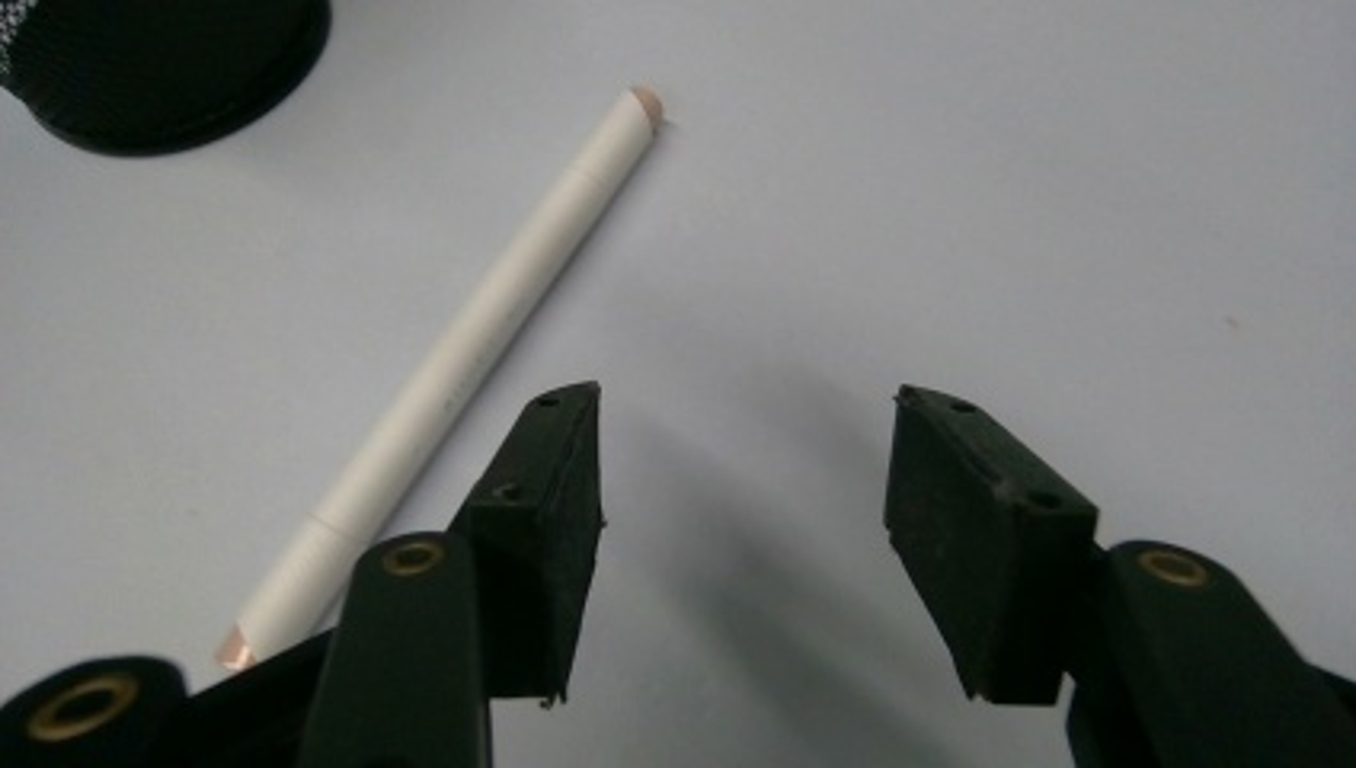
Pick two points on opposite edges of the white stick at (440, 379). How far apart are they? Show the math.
Actual size ~ 1.1 cm
Edges: (422, 367), (467, 399)
Size in pixels = sqrt((467 - 422)**2 + (399 - 367)**2) = 55 px
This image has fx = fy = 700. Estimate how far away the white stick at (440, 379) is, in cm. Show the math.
Distance from the camera = focal length * actual size / size in pixels = 700 * 1.1 / 55 = 14.0 cm
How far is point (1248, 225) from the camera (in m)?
0.158
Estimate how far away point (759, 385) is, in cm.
14.9
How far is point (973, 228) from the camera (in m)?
0.161
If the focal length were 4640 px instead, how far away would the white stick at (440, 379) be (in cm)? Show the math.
Distance from the camera = focal length * actual size / size in pixels = 4640 * 1.1 / 55 = 92.8 cm
